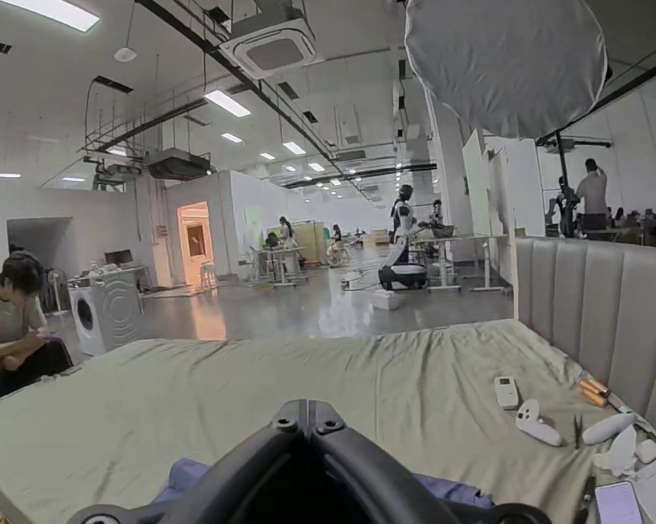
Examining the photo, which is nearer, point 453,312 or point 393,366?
point 393,366

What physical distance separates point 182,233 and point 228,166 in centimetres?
223.9

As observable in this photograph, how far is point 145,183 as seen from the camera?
7.01 meters

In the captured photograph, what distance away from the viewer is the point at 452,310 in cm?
301.3

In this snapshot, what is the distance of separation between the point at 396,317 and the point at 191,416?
261.2 centimetres

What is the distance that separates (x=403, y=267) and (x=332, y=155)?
4.63 m

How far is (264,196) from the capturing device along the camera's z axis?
791.2cm

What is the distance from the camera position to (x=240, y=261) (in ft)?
23.52

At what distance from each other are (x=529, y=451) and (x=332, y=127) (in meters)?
8.74

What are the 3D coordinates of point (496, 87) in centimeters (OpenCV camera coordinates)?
(70.1, -72.3, 99.1)

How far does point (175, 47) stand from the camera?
14.621 feet

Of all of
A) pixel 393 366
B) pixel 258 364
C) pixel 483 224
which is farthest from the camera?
pixel 483 224

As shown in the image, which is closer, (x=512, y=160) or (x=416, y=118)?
(x=512, y=160)

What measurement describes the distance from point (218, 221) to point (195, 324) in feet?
13.64

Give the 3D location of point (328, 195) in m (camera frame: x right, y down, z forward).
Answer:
(0.009, -1.722, 7.673)

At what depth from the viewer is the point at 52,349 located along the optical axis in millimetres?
1035

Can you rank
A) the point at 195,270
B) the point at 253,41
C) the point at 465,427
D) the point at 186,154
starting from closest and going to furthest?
the point at 465,427 < the point at 253,41 < the point at 186,154 < the point at 195,270

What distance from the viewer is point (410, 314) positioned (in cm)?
308.4

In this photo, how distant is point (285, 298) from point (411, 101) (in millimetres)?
5684

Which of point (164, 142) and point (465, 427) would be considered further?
point (164, 142)

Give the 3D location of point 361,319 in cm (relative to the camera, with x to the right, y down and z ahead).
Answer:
(36.8, 62.0, 323.8)

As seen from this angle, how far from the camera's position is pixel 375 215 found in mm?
7254

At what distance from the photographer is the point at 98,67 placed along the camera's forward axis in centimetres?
413.2
